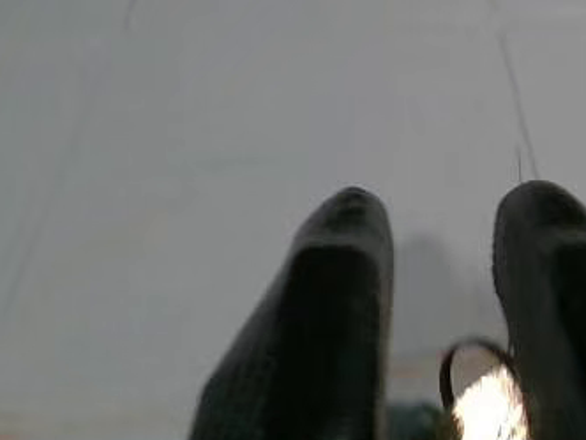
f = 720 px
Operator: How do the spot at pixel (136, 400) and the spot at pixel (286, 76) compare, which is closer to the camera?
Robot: spot at pixel (136, 400)
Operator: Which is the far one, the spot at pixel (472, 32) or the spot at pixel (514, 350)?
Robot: spot at pixel (472, 32)
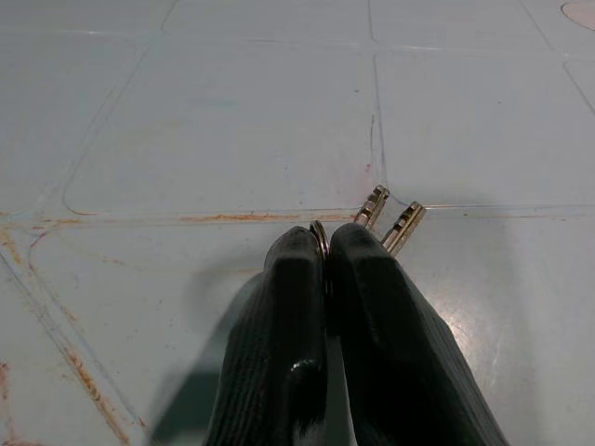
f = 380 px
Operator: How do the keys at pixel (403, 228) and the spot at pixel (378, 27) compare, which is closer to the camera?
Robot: keys at pixel (403, 228)
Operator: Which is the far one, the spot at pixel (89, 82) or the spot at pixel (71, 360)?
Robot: spot at pixel (89, 82)
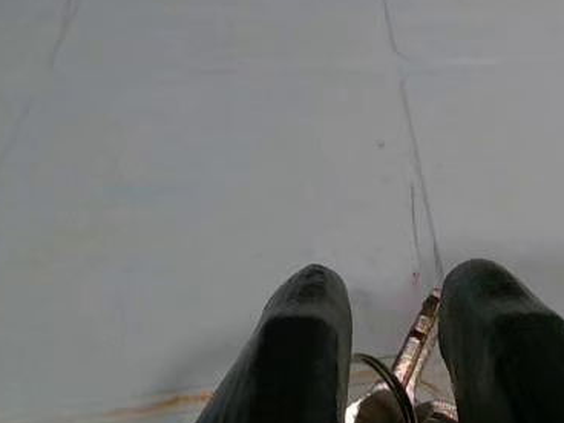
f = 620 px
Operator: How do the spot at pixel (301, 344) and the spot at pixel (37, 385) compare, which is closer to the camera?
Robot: spot at pixel (301, 344)
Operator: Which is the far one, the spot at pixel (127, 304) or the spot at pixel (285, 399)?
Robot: spot at pixel (127, 304)
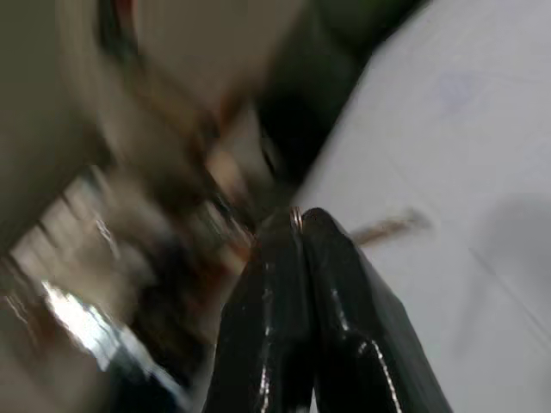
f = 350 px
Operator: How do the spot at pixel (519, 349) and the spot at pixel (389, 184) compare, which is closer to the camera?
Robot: spot at pixel (519, 349)
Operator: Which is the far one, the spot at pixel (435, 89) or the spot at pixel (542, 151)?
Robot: spot at pixel (435, 89)
